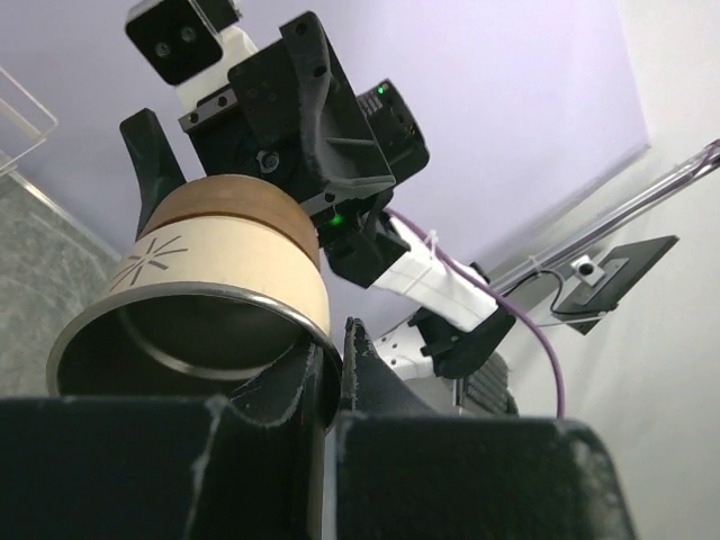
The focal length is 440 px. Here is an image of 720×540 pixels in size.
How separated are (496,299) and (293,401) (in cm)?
44.9

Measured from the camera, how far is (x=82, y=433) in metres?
0.03

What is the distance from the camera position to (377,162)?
0.765 feet

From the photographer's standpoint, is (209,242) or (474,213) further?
(474,213)

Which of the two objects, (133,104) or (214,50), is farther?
(133,104)

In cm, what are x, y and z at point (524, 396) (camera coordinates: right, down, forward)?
(41.1, 30.6, 108.4)

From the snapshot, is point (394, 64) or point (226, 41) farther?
point (394, 64)

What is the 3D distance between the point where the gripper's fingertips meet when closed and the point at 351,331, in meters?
0.02

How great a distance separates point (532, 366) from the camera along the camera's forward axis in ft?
3.42

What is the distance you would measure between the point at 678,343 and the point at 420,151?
1.04 m

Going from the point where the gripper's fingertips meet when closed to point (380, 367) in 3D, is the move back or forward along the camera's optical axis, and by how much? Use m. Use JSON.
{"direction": "back", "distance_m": 0.052}

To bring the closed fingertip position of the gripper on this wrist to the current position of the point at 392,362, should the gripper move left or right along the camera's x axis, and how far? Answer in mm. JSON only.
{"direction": "right", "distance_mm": 47}

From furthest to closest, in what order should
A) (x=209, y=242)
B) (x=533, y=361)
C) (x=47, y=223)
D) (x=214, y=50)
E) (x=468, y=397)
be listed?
(x=533, y=361) > (x=468, y=397) > (x=47, y=223) > (x=214, y=50) > (x=209, y=242)

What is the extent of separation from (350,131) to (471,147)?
567 mm

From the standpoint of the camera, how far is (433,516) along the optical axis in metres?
0.03

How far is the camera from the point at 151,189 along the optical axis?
215mm

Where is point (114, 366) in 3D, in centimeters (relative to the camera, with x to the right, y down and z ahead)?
(-7.6, 2.9, 13.5)

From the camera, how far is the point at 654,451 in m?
1.25

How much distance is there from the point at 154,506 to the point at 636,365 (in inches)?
49.17

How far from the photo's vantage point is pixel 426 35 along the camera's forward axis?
2.117 feet

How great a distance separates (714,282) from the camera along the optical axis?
3.136ft

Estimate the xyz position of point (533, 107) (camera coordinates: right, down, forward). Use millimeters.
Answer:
(292, -275, 727)

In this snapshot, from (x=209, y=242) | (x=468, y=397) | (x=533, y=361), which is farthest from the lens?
(x=533, y=361)

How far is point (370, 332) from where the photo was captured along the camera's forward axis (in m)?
0.92

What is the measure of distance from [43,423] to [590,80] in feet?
2.82

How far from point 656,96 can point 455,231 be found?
0.42 meters

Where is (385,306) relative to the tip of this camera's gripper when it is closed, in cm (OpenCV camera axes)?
(6.0, 5.0, 74.2)
